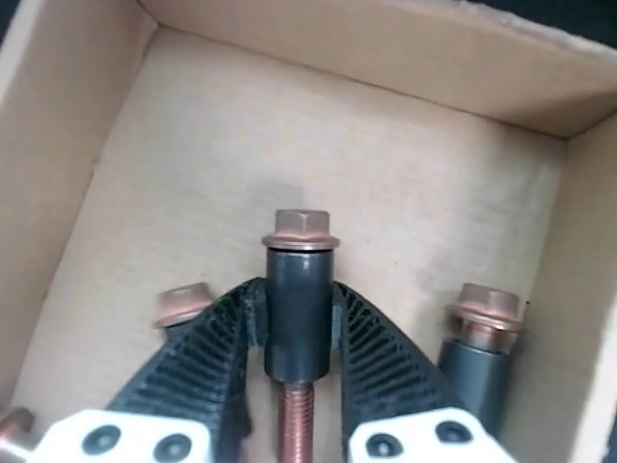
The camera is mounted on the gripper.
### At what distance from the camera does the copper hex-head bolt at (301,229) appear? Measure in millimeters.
120 mm

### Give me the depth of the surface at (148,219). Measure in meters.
0.157 m

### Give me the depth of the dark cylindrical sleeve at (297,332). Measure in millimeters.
120 mm

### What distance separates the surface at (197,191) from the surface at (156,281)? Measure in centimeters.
3.5 cm

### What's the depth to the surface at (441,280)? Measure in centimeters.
14.3 cm

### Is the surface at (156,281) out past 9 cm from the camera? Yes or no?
yes

